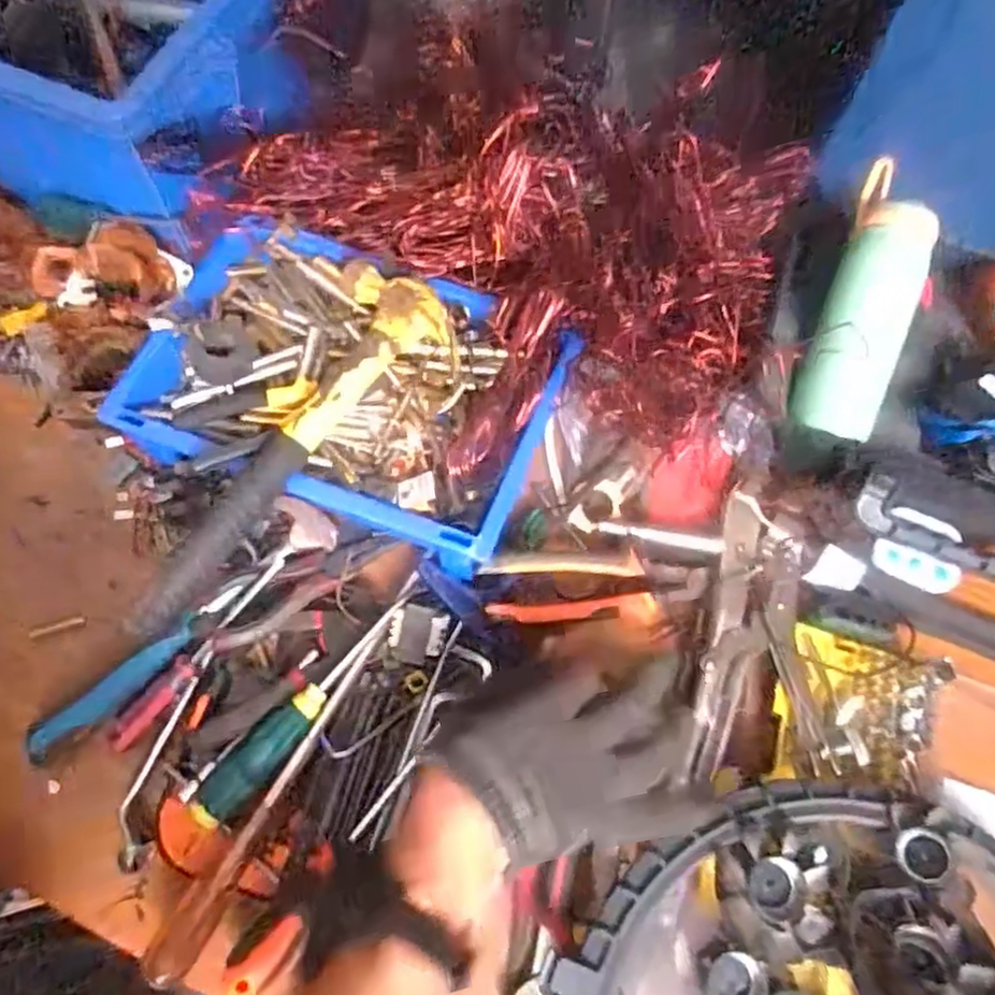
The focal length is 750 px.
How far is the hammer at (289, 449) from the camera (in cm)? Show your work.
Edges: (443, 303), (131, 619)
Physical span across the view ≈ 31.7 cm
Span in pixels = sqrt((443 - 131)^2 + (619 - 303)^2) = 444 px
Depth = focal length * physical span / span in pixels = 750 * 31.7 / 444 = 53.5 cm
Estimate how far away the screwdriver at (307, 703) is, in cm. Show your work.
Edges: (416, 577), (194, 818)
Physical span across the view ≈ 23.8 cm
Span in pixels = sqrt((416 - 194)^2 + (818 - 577)^2) = 328 px
Depth = focal length * physical span / span in pixels = 750 * 23.8 / 328 = 54.4 cm
